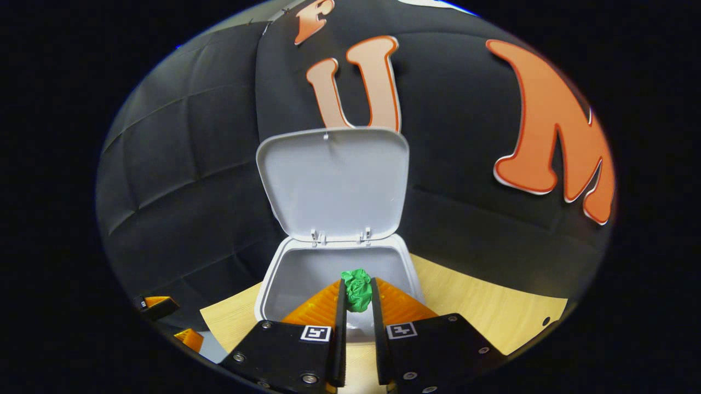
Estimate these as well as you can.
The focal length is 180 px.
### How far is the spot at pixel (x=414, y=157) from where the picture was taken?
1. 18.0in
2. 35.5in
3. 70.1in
1. 18.0in

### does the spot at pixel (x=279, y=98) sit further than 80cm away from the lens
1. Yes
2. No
2. No

